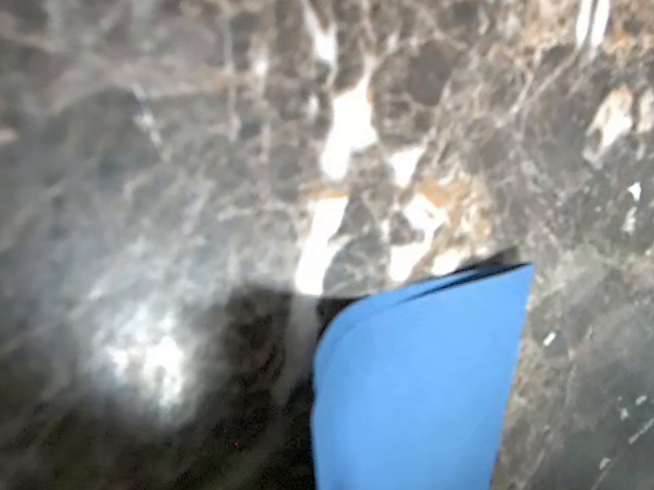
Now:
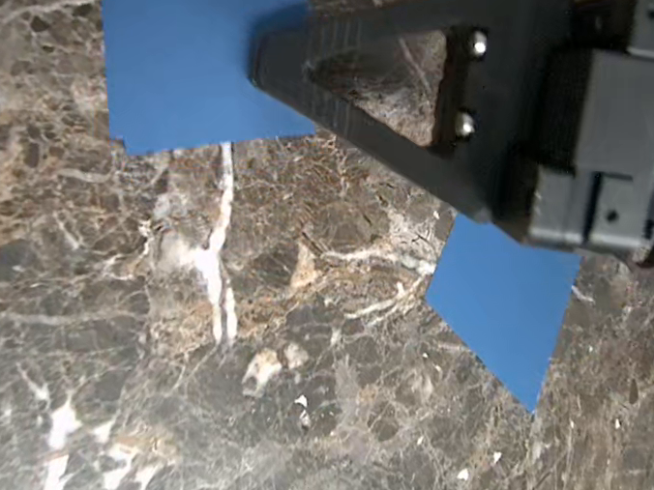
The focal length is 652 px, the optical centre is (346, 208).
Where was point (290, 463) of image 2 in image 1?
[601, 286]
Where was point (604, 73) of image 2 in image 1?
out of view
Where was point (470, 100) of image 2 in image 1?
moved
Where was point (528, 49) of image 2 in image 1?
out of view
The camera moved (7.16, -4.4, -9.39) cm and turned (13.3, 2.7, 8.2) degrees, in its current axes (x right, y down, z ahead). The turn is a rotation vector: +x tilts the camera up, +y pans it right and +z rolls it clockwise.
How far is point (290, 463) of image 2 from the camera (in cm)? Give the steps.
Match in image 1: (601, 286)
Lens distortion: small, but non-square pixels can throw off triangulation
Depth by eye ≈ 23.0 cm
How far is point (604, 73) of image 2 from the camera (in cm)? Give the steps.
Match in image 1: out of view, so can't triangulate
Depth by eye ≈ 15.1 cm
